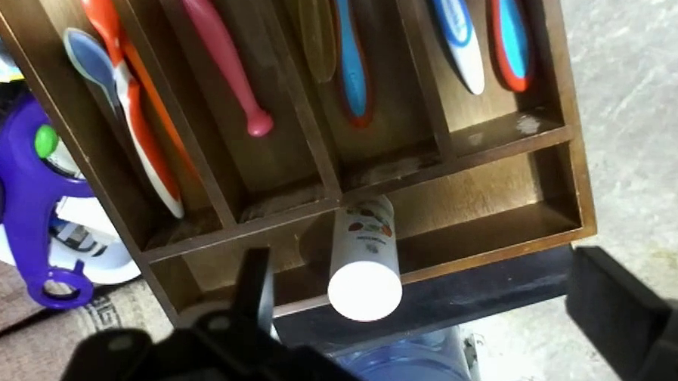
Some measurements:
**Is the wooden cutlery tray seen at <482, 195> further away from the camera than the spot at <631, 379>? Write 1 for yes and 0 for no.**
1

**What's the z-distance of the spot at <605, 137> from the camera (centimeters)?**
Relative to the camera, the spot at <605, 137> sits at a depth of 106.5 cm.

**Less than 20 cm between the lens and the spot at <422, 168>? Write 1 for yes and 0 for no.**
0

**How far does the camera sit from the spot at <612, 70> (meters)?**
From where the picture was taken, the spot at <612, 70> is about 1.007 m away.

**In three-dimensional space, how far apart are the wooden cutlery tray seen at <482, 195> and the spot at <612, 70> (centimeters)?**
The wooden cutlery tray seen at <482, 195> and the spot at <612, 70> sit about 77.1 cm from each other.

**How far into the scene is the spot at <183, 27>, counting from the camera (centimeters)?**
Measured from the camera, the spot at <183, 27> is 32.0 cm away.

